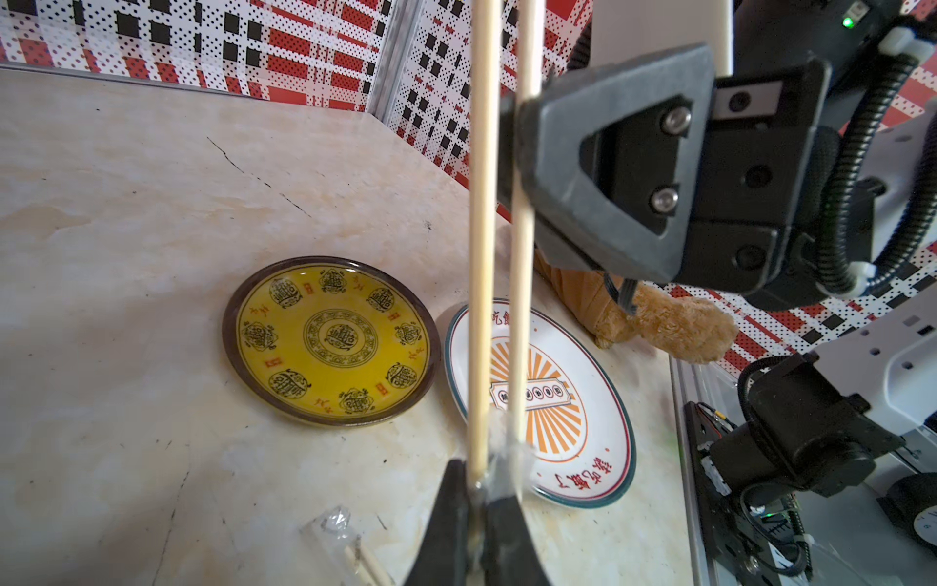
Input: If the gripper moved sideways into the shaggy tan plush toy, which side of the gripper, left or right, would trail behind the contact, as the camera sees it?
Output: left
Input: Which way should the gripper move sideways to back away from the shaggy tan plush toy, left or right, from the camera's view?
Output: left
